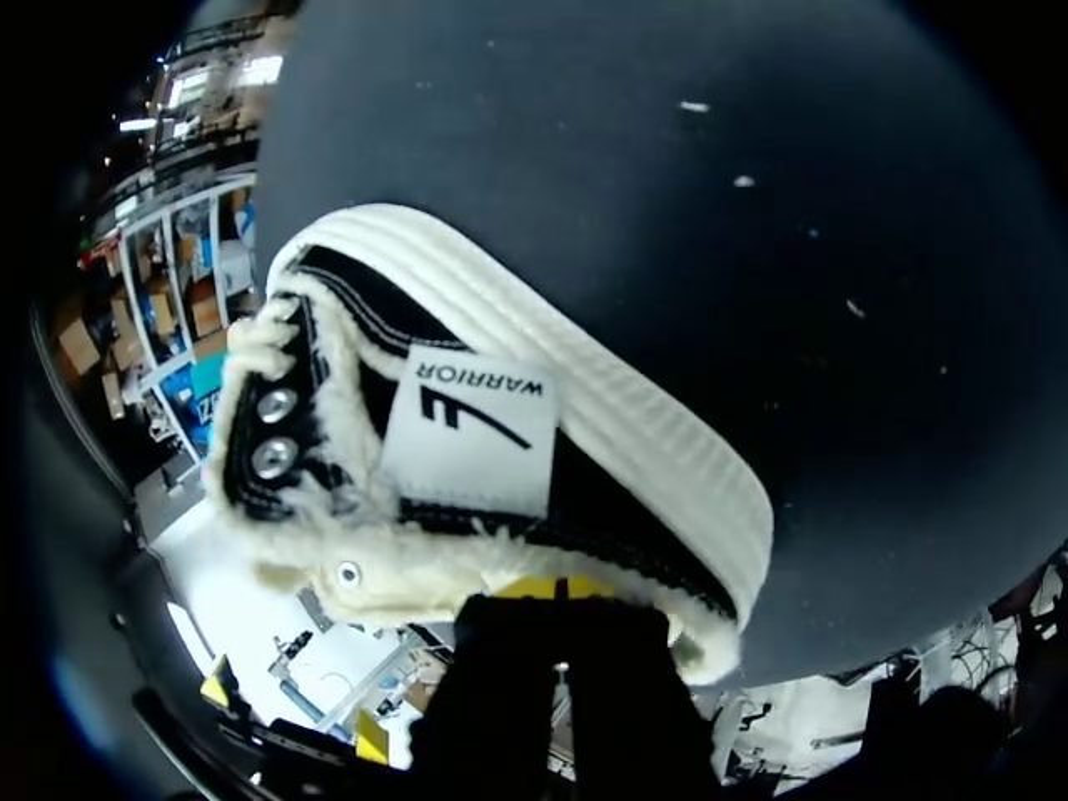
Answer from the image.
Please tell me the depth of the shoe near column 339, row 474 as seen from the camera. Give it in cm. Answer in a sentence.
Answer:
The z-distance from the camera to the shoe near column 339, row 474 is 6.0 cm.
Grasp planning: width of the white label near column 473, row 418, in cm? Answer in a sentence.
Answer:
The width of the white label near column 473, row 418 is 3.7 cm.
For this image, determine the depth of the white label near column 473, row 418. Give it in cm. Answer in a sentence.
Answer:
The white label near column 473, row 418 sits 7.4 cm from the camera.
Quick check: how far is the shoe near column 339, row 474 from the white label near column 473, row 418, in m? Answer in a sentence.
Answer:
From the shoe near column 339, row 474 to the white label near column 473, row 418 it is 0.031 m.
